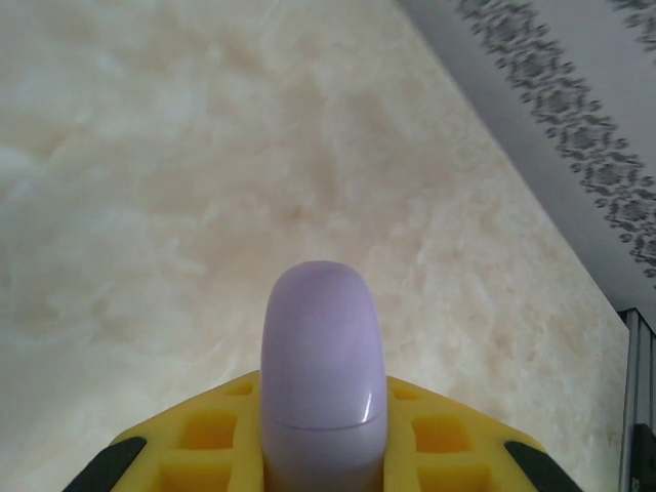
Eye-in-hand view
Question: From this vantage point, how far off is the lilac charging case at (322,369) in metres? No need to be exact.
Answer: 0.06

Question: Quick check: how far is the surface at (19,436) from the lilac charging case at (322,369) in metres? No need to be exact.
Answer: 0.15

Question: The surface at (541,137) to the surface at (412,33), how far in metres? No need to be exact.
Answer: 0.23

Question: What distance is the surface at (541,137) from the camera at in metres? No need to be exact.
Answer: 0.56

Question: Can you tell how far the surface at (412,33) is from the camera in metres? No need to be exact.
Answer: 0.52

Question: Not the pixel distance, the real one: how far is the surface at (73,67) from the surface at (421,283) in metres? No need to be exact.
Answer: 0.27

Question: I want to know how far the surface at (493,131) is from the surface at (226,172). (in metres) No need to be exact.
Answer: 0.49

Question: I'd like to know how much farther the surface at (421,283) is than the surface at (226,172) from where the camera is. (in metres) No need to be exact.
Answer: 0.07

